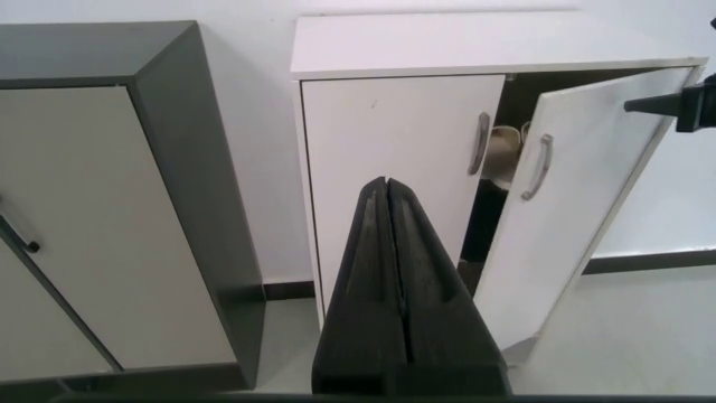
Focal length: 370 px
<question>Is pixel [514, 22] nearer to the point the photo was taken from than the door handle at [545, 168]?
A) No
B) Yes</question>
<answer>A</answer>
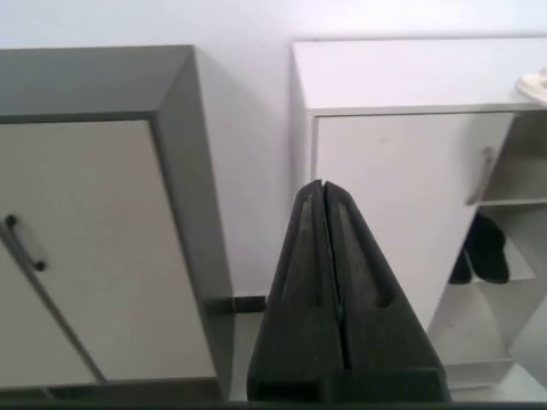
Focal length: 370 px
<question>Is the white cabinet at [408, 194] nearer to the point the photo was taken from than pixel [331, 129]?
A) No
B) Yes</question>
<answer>A</answer>
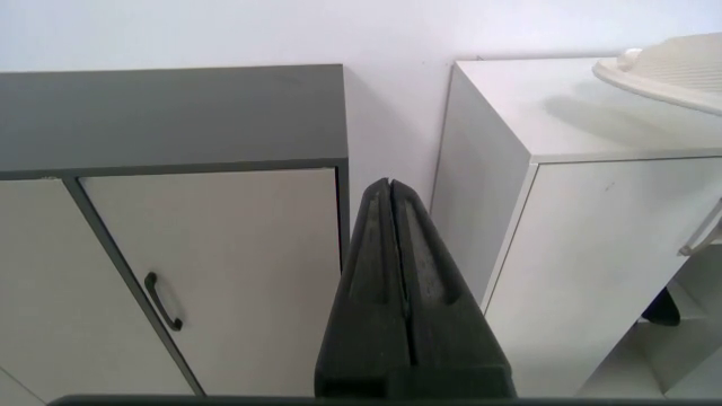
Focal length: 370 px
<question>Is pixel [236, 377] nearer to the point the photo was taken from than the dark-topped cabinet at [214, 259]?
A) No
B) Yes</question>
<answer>A</answer>
